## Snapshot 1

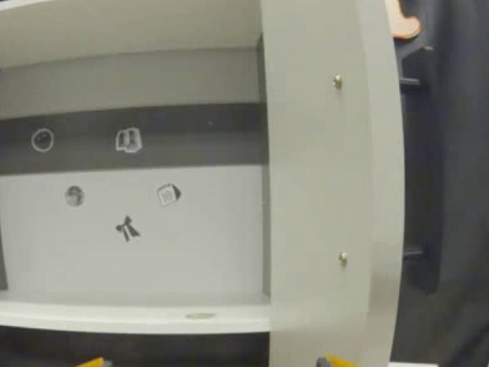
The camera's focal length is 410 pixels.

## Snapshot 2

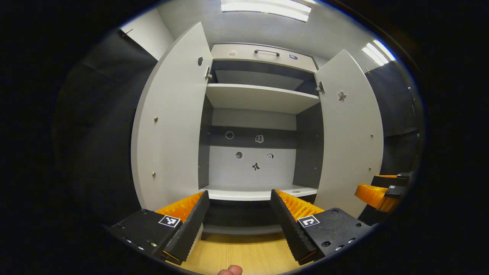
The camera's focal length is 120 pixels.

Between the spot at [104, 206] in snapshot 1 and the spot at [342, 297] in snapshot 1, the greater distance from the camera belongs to the spot at [104, 206] in snapshot 1.
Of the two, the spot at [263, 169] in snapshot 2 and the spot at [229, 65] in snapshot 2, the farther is the spot at [263, 169] in snapshot 2.
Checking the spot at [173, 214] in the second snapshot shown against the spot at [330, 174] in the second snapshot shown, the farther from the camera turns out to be the spot at [330, 174] in the second snapshot shown.
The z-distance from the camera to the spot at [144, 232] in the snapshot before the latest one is 27.1 in.
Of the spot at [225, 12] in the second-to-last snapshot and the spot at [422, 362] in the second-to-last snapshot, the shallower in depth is the spot at [225, 12] in the second-to-last snapshot.
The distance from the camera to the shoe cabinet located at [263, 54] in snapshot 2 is 10.9 in.
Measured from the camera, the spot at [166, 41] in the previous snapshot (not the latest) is 23.9 in away.
